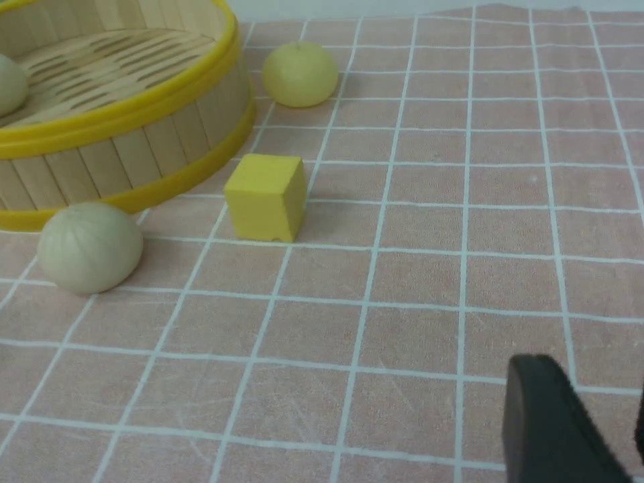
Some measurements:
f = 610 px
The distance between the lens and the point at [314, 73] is 43 centimetres.
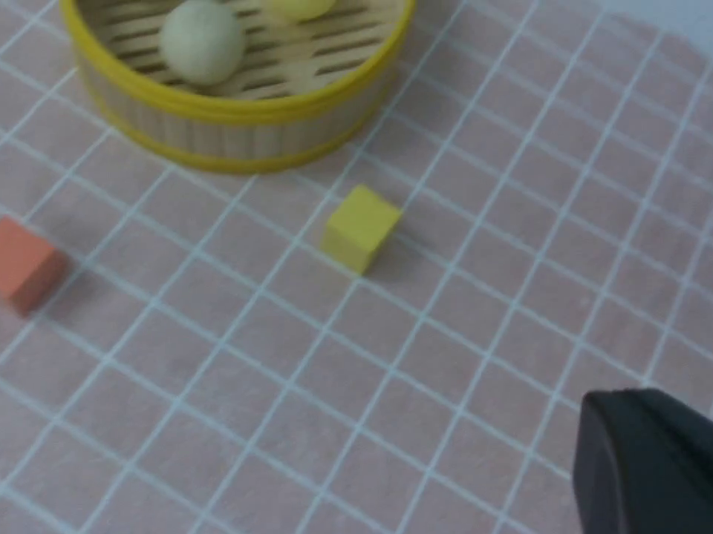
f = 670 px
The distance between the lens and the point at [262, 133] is 42 centimetres.
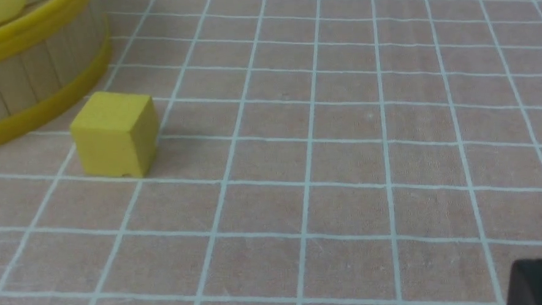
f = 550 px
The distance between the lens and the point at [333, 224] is 30 centimetres.
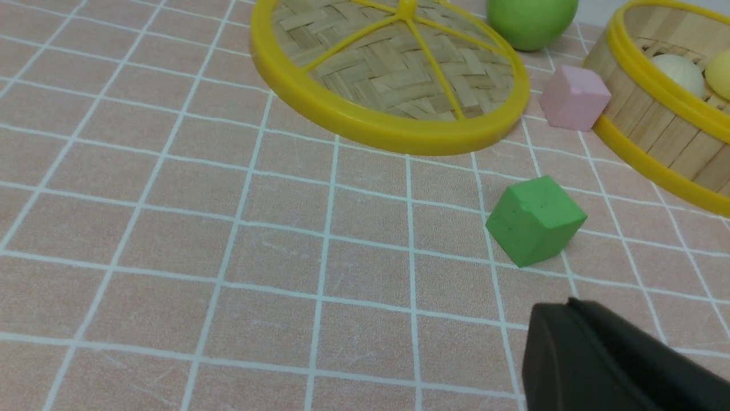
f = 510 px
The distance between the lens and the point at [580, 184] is 36 centimetres.
